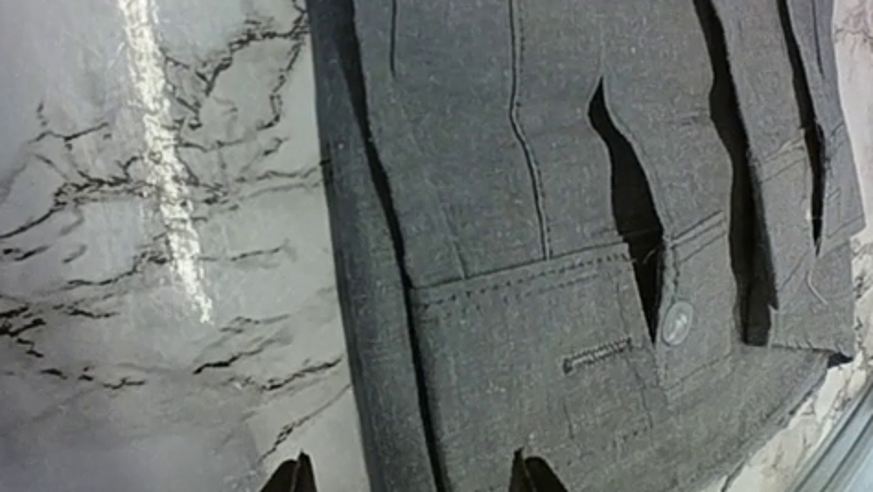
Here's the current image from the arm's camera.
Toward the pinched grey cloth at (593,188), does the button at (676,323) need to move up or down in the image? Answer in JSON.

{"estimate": "up"}

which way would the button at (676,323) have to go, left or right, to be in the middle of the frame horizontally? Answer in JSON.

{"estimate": "left"}

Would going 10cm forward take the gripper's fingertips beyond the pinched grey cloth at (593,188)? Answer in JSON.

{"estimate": true}

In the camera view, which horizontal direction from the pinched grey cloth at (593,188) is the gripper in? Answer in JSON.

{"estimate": "left"}

